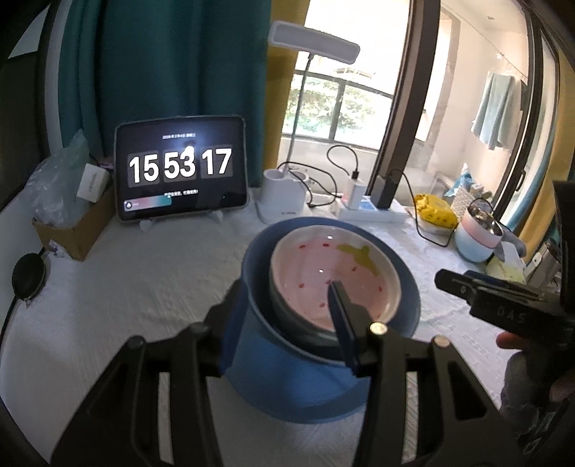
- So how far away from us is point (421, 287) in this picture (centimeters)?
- 31.9 cm.
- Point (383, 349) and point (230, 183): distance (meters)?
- 0.368 m.
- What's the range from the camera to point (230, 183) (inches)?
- 15.0 in.
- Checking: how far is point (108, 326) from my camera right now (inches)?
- 7.1 in.
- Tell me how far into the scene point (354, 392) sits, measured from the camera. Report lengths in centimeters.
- 16.4 cm.
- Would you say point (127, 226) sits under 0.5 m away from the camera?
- Yep.
